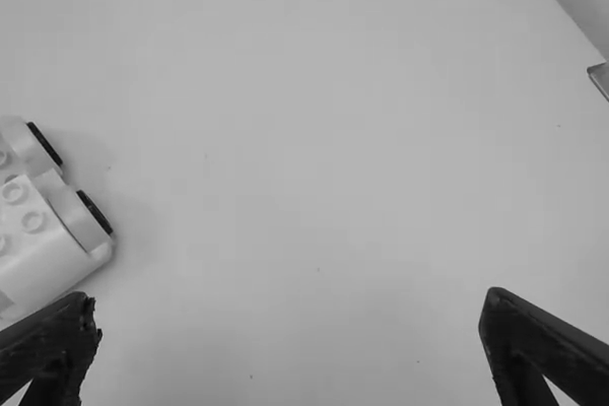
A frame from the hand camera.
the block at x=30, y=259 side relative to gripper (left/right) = Left.
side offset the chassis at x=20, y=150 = Left by 13cm.
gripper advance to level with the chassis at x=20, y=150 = 10cm.
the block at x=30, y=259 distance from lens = 16cm.
